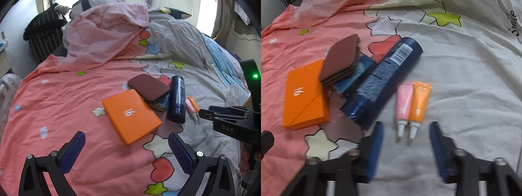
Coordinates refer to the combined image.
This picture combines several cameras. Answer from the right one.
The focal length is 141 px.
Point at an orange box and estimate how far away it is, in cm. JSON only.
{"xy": [305, 96], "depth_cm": 15.9}
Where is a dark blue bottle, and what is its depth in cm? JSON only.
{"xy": [380, 83], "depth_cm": 15.8}
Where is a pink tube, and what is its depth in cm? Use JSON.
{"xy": [403, 106], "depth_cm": 16.6}
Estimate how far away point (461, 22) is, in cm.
23.5
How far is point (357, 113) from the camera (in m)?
0.14
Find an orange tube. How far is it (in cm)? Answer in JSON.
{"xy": [419, 103], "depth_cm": 16.6}
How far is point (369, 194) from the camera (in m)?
0.12
